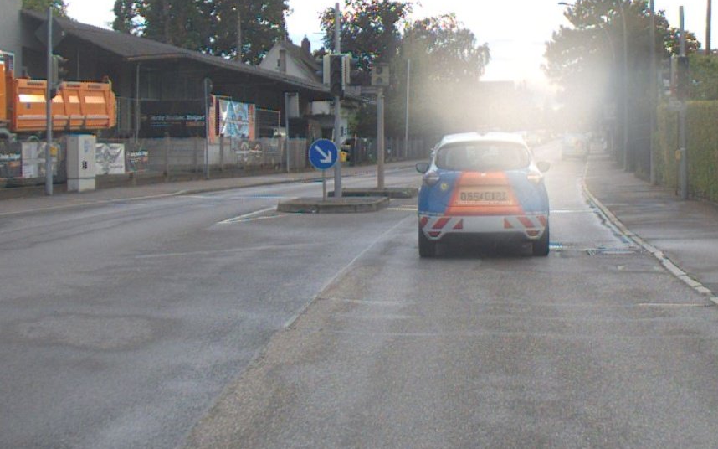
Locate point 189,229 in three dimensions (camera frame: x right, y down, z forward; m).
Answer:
(-2.66, 0.07, 21.49)

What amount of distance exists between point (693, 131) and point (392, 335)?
2147 centimetres

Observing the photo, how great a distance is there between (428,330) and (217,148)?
41.7 metres

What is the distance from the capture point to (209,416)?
737cm

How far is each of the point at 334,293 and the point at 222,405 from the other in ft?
17.4

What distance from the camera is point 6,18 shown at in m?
43.1

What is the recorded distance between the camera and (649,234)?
19.8m

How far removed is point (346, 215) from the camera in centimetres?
2461

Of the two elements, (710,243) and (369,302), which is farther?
(710,243)

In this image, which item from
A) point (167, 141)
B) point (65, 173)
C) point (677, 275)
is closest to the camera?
point (677, 275)

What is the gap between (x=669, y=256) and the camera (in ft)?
53.7

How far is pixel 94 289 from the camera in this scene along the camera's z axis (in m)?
13.5

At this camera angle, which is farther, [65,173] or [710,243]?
[65,173]

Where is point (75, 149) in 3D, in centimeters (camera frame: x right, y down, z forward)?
(-713, -181, 3457)

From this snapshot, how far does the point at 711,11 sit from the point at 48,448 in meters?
35.5

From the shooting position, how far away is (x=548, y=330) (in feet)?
35.4

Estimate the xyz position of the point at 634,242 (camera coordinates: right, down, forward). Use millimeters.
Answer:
(3786, 235, 18395)

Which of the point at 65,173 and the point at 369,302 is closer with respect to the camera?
the point at 369,302

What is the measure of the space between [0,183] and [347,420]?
24832mm

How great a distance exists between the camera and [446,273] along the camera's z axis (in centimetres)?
1490

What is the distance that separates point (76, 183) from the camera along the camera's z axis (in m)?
34.6

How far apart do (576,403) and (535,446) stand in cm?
111

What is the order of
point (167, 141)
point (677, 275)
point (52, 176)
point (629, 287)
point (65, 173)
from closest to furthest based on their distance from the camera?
point (629, 287)
point (677, 275)
point (52, 176)
point (65, 173)
point (167, 141)
